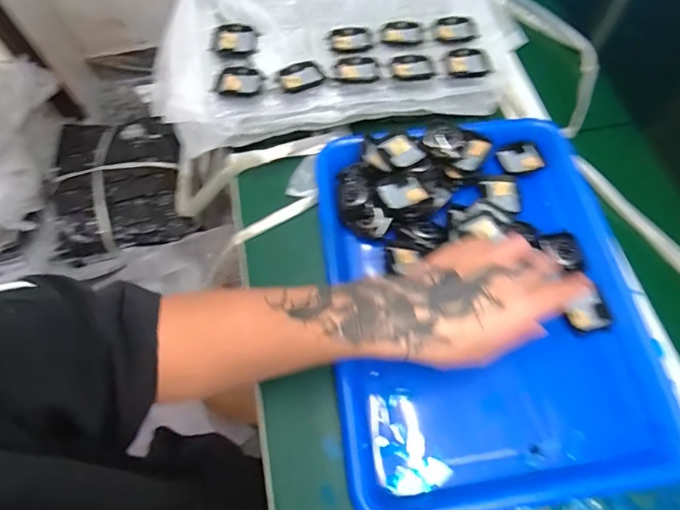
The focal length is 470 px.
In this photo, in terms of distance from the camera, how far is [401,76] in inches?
17.80

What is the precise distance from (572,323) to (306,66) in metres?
0.348

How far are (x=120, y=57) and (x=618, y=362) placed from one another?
153.8cm

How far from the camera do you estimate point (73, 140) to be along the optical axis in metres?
1.135

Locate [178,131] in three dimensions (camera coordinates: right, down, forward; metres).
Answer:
(-0.152, -0.119, 0.455)

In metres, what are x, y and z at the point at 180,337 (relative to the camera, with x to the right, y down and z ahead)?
(-0.110, 0.057, 0.341)

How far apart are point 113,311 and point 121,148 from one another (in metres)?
0.899

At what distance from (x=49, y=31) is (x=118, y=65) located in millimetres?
182

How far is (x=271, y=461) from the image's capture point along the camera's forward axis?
0.359 meters

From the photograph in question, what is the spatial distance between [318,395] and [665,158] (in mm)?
901

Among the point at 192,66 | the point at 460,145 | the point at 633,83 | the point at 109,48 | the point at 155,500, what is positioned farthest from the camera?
the point at 109,48

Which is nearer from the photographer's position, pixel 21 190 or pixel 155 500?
pixel 155 500

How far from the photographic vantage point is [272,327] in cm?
31.8

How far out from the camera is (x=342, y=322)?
30.5 centimetres

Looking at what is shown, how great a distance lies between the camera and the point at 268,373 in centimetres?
34.1

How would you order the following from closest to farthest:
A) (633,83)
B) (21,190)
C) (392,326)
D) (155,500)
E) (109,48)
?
1. (392,326)
2. (155,500)
3. (633,83)
4. (21,190)
5. (109,48)

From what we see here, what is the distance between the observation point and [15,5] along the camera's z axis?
4.347 feet

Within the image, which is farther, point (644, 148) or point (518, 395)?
point (644, 148)

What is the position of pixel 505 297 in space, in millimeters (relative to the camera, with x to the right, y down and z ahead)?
(112, 28, 304)

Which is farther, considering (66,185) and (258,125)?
(66,185)

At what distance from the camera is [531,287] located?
314mm

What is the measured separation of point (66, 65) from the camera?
4.733ft

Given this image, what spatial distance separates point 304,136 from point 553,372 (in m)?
0.319
